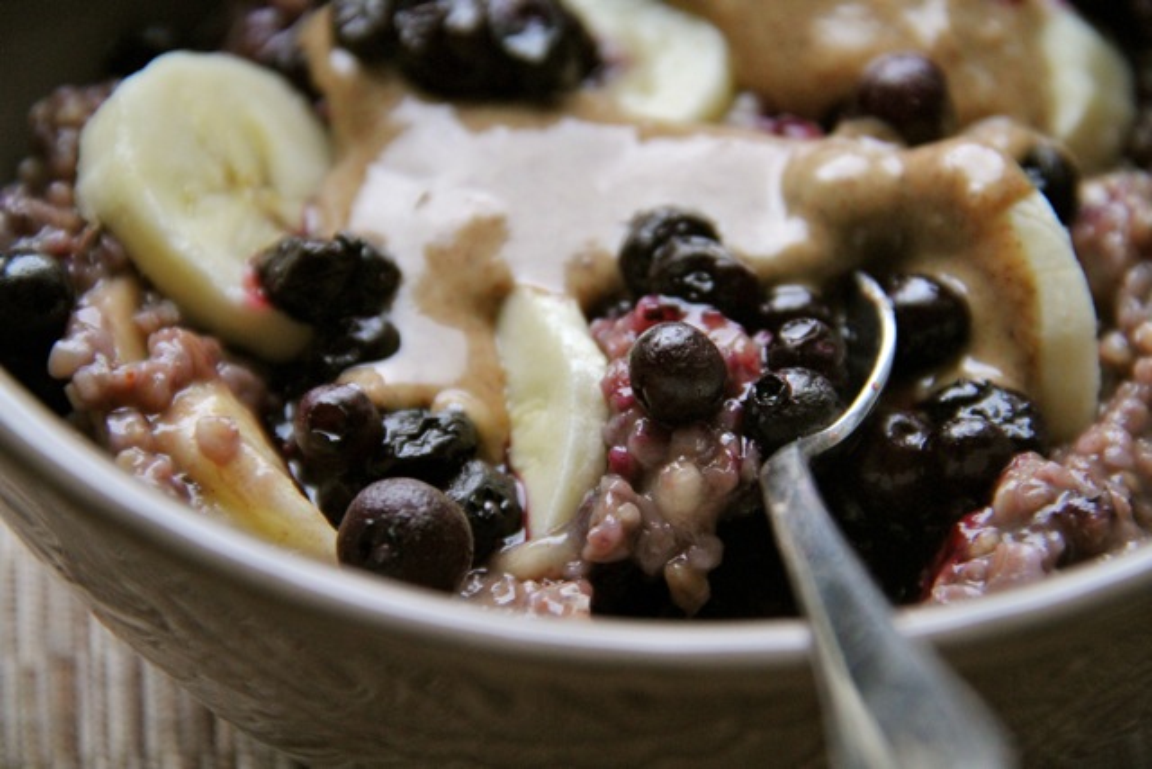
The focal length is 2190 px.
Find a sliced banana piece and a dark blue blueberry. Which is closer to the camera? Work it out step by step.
Sliced banana piece: at (206, 186), depth ≈ 22.6 cm
Dark blue blueberry: at (407, 533), depth ≈ 18.9 cm
Depths: 18.9 < 22.6
Answer: dark blue blueberry
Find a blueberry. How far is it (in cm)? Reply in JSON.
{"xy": [326, 278], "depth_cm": 21.5}
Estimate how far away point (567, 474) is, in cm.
20.4
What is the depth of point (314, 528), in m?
0.20
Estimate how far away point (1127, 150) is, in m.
0.25
